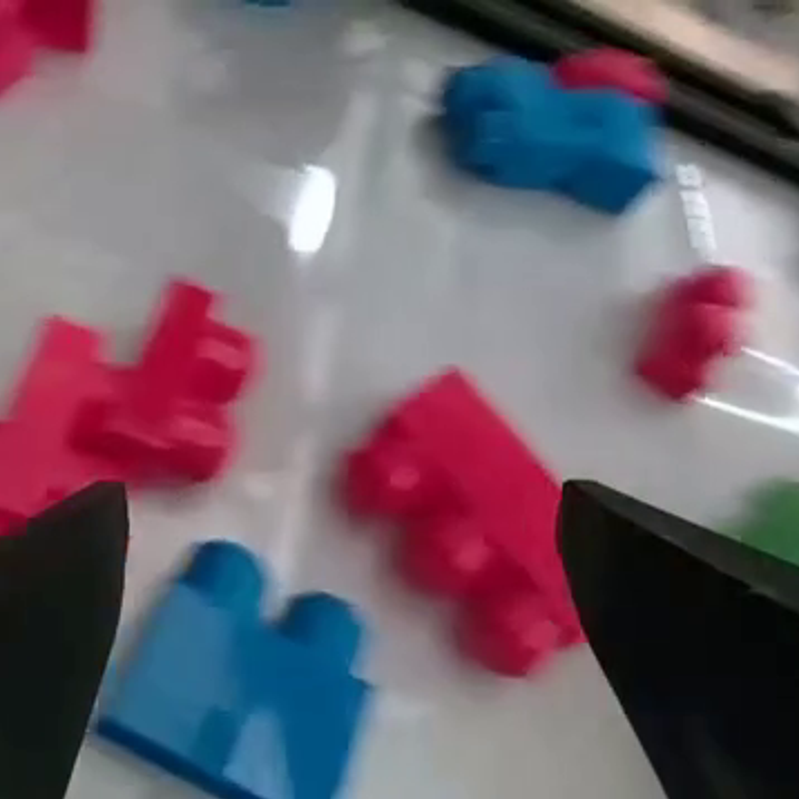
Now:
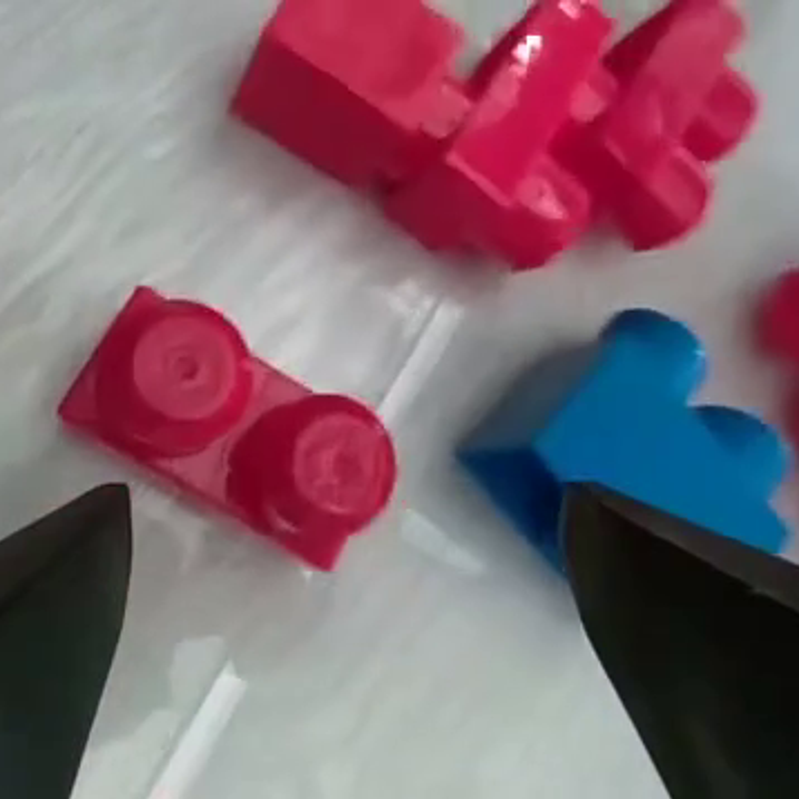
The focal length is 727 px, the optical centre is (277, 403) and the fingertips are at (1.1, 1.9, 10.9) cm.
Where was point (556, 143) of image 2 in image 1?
[72, 437]
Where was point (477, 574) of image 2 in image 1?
out of view
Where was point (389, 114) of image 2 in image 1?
out of view
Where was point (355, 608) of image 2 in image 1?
out of view
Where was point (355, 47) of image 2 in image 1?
out of view
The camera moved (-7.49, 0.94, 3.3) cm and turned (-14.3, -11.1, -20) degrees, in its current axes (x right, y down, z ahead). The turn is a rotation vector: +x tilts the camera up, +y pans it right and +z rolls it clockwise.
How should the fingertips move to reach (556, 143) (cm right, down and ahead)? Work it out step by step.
In image 1: (72, 437)
Lens distortion: small
Corrected for the turn = (72, 437) rotated by (14.3, 11.1, 20) degrees = (244, 210)
Parallax in x = 244 − 556 = -312 px
Pixels from centre = 244 − 277 = -33 px
Depth = (focal length × move right − pixels from centre × move ahead) ÷ parallax = (727 × (-7.49) − (-33) × 3.3) ÷ (-312) = (-5445.23 − (-108.9)) ÷ (-312) = -5336.33 ÷ (-312) = 17.1 cm
Right of the camera = (x − centre x) × depth ÷ focal length = (556 − 277) × 17.1 ÷ 727 = 6.6 cm
Down from the camera = (y − centre y) × depth ÷ focal length = (143 − 403) × 17.1 ÷ 727 = -6.1 cm
From the fingertips = (right, down, depth) − fingertips = (6.6, -6.1, 17.1) − (1.1, 1.9, 10.9) = (5.5, -8.0, 6.2) cm
Between the fingers? no
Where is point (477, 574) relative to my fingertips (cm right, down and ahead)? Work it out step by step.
In image 1: out of view, so can't triangulate
Estimated depth ≈ 17.9 cm
Right of the camera = (x − centre x) × depth ÷ focal length = (477 − 277) × 17.9 ÷ 727 = 4.9 cm
Down from the camera = (y − centre y) × depth ÷ focal length = (574 − 403) × 17.9 ÷ 727 = 4.2 cm
From the fingertips = (right, down, depth) − fingertips = (4.9, 4.2, 17.9) − (1.1, 1.9, 10.9) = (3.8, 2.3, 7.0) cm
Between the fingers? no
